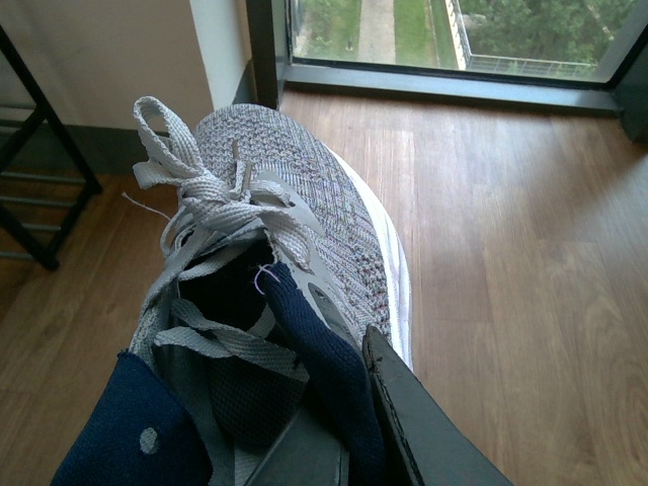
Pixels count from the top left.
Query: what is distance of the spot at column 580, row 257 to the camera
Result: around 729 mm
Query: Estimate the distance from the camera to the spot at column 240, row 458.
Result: around 109 mm
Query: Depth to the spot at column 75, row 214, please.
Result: around 799 mm
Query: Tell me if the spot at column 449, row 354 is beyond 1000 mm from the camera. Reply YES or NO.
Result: NO
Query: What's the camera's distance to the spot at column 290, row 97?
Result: around 958 mm
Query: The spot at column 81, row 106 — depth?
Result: around 769 mm
